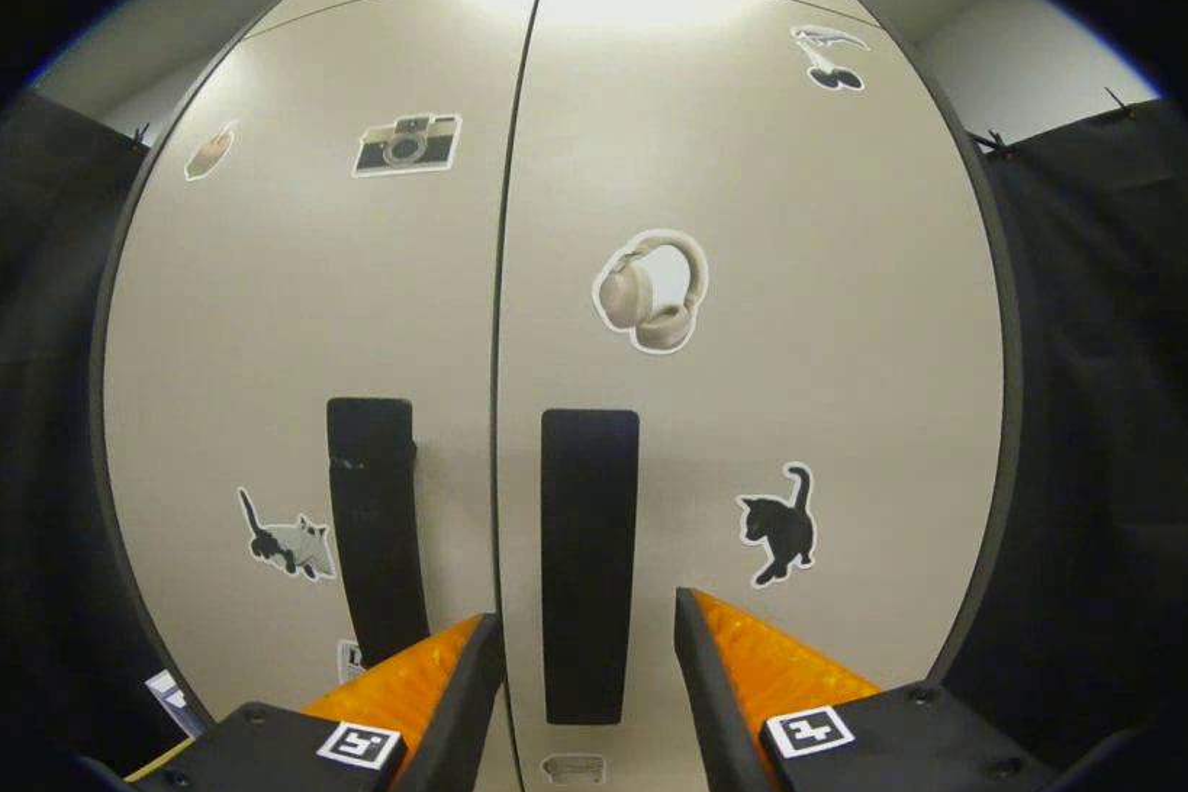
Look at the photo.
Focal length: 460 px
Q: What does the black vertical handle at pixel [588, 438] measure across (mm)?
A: 31 mm
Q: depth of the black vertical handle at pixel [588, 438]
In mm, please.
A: 148 mm
